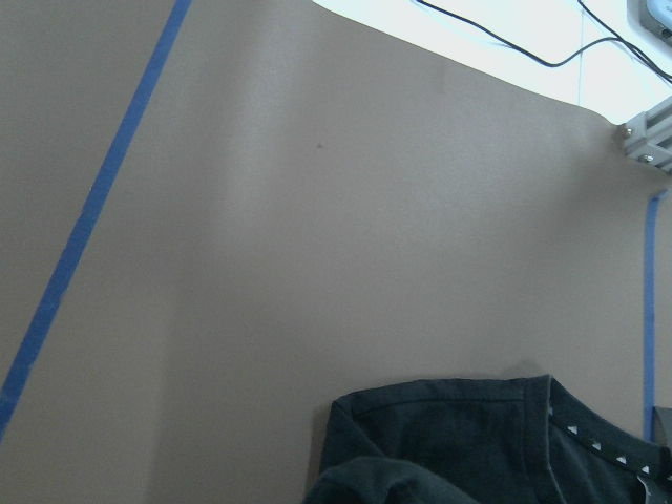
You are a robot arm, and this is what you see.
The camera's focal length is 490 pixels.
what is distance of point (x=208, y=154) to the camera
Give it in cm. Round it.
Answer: Around 32 cm.
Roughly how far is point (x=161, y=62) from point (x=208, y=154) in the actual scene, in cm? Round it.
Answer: roughly 7 cm
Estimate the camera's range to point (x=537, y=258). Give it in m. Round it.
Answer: It's about 0.36 m away.
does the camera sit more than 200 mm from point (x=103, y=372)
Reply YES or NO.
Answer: YES
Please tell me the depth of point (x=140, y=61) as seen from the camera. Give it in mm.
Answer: About 325 mm.
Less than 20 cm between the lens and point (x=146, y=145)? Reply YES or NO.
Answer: NO
